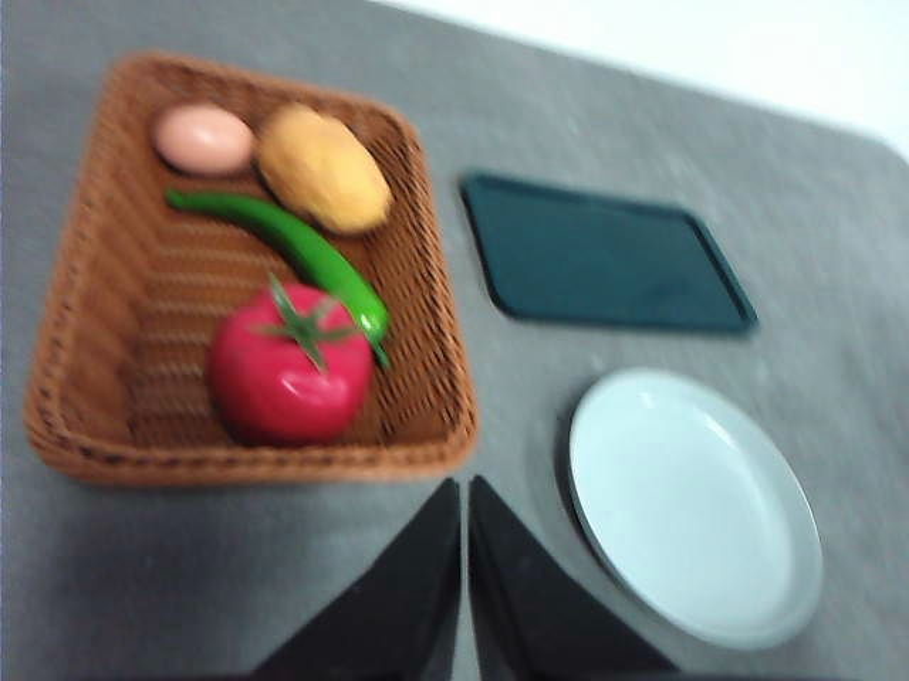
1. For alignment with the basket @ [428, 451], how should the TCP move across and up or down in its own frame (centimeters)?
Aligning the claw with the basket @ [428, 451] in the end effector's frame takes 1.9 cm left and 8.6 cm down.
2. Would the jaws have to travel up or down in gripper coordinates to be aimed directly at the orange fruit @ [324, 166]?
Move the gripper up.
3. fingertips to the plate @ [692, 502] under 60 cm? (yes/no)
yes
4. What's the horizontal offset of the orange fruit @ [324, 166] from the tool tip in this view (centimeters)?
Close to 8.8 cm left.
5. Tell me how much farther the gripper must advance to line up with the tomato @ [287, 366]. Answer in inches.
Looks like 6.3 in.
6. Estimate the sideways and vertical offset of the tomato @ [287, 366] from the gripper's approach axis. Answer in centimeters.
The gripper should go 8.0 cm left and 4.0 cm down.
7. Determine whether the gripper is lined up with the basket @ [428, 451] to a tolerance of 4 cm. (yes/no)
no
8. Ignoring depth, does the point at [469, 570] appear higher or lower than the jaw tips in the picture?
In the picture, the point at [469, 570] appears lower than the jaw tips.
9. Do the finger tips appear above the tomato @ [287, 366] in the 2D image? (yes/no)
No.
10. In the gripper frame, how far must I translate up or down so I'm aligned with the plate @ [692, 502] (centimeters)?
The up/down offset of the plate @ [692, 502] from the tool axis, in the gripper's own frame, is 18.2 cm down.
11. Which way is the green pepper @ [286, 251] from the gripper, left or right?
Confirmed: left.
